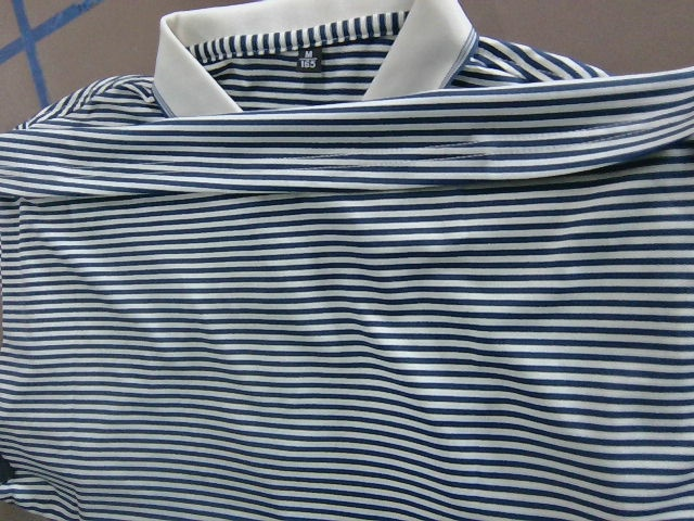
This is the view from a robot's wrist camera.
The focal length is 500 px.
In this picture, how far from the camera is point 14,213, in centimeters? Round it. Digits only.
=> 36
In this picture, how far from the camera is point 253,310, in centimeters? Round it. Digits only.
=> 31
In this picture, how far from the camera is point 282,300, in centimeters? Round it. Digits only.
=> 31
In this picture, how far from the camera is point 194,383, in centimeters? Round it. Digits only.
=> 33
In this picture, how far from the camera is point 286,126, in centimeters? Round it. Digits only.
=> 29
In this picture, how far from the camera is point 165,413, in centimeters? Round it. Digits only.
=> 34
